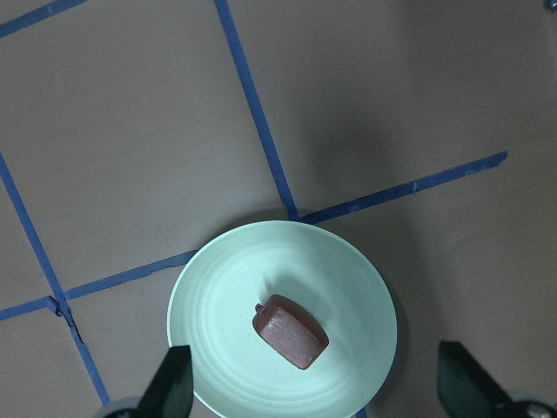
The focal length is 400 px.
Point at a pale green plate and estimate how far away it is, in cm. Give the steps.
Location: (300, 261)
Opposite edges: (167, 319), (395, 319)
Span in the image = 395 - 167 = 228 px
Real span ≈ 19.6 cm
Distance from the camera = focal length * real span / span in the image = 400 * 19.6 / 228 = 34.4 cm
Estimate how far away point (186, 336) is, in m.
0.37
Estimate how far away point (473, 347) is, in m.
0.36
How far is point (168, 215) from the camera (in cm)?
36.7
